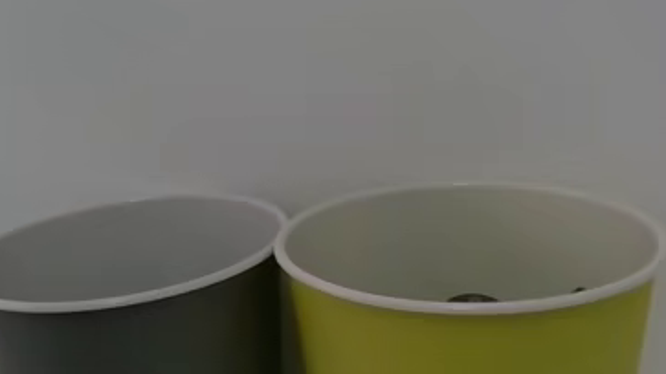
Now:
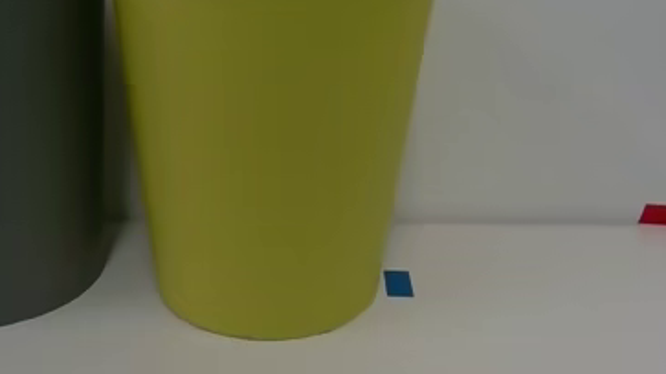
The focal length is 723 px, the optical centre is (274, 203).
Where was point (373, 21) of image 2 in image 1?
[582, 354]
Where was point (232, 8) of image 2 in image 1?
[419, 351]
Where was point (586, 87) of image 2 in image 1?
out of view
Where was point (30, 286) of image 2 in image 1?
out of view
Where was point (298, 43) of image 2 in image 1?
out of view
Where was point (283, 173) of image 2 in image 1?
out of view
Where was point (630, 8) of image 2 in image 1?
out of view
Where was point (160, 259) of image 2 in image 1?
out of view
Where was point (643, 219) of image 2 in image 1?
out of view
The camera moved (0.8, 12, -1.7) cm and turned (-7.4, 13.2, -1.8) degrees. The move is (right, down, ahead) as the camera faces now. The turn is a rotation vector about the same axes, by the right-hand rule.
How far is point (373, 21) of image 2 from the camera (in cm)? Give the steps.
Same point in image 1: (582, 354)
Lens distortion: small
With the camera's turn undone = (582, 354) rotated by (7.4, -13.2, 1.8) degrees = (393, 258)
Shift in y = 258 - 21 = 237 px
Pixels from centre = 258 - 203 = 55 px
Depth = (focal length * move down - pixels from centre * move ahead) / shift = (723 * 12 - 55 * (-1.7)) / 237 = (8676 - (-93.5)) / 237 = 8769.5 / 237 = 37.0 cm
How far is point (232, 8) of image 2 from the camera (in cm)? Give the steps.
Same point in image 1: (419, 351)
Lens distortion: small
With the camera's turn undone = (419, 351) rotated by (7.4, -13.2, 1.8) degrees = (246, 255)
Shift in y = 255 - 8 = 247 px
Pixels from centre = 255 - 203 = 52 px
Depth = (focal length * move down - pixels from centre * move ahead) / shift = (723 * 12 - 52 * (-1.7)) / 247 = (8676 - (-88.4)) / 247 = 8764.4 / 247 = 35.5 cm
